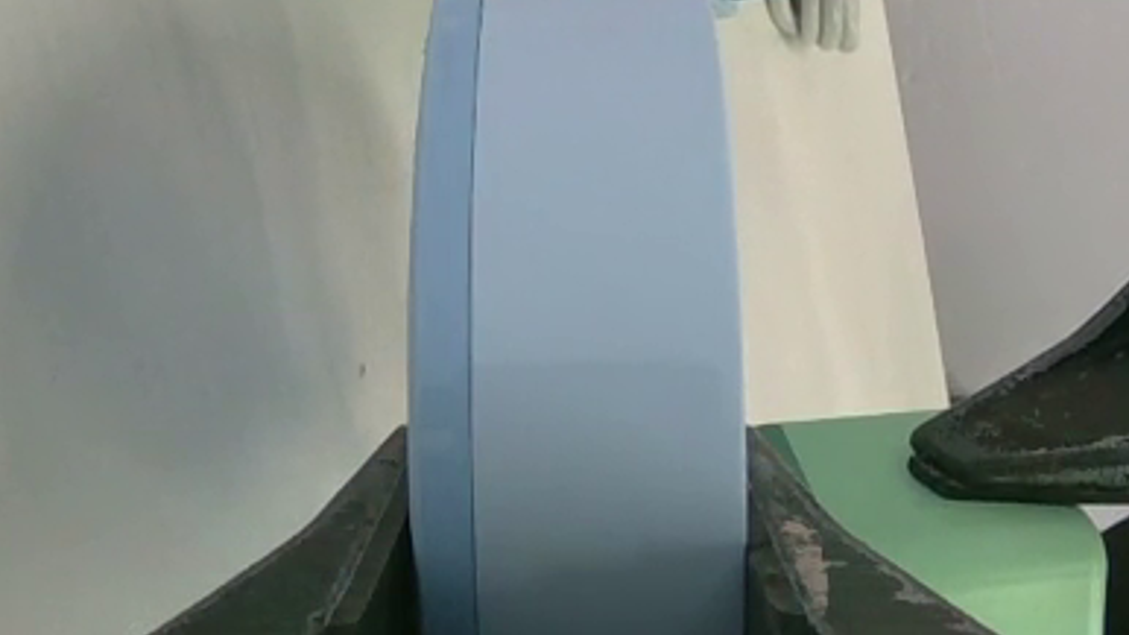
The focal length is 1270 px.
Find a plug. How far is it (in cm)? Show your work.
Location: (972, 539)
Opposite edges: (804, 421), (1105, 614)
Size in pixels = sqrt((1105 - 804)**2 + (614 - 421)**2) = 358 px
True size ~ 4.5 cm
Depth = focal length * true size / size in pixels = 1270 * 4.5 / 358 = 16.0 cm
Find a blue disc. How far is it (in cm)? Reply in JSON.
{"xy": [577, 405], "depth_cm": 10.4}
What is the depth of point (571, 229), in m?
0.107
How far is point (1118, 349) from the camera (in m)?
0.169
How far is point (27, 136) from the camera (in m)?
0.162
